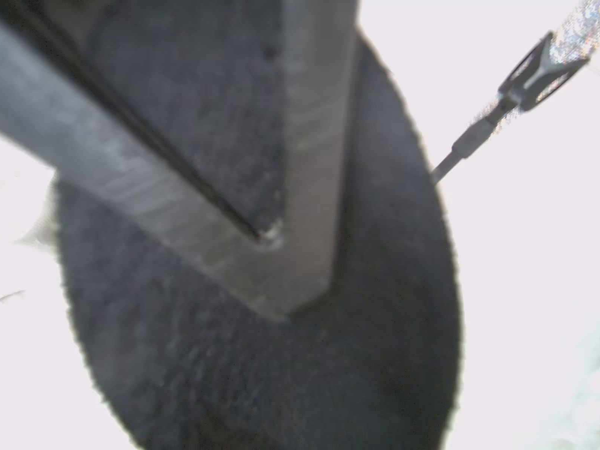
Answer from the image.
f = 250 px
> Seen from the camera, which is farther off, pixel (560, 185) or pixel (19, 219)?
Pixel (560, 185)
> How far is pixel (568, 246) from where the picture was taken (inches)?
About 18.4 in
> Report the point-to-point distance between pixel (568, 246) and pixel (560, 185). I need it in inches.
About 4.3 in
> For this image, determine the depth of pixel (560, 227). I need it in inches.
About 18.1 in
